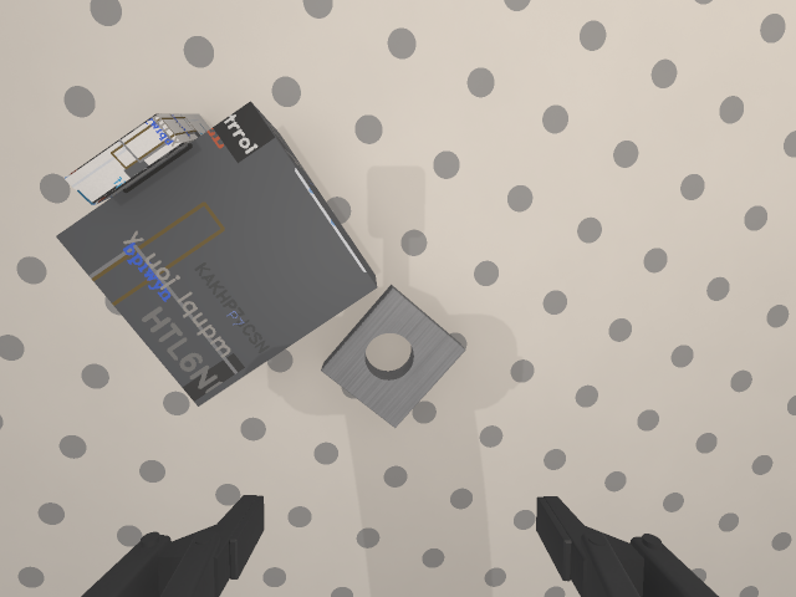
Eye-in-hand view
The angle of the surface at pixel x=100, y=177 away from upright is 71 deg.
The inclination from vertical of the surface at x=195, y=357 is 90 deg.
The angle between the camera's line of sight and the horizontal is 79 deg.
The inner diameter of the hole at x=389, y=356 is 0.029 metres.
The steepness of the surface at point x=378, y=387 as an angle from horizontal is 0 deg.
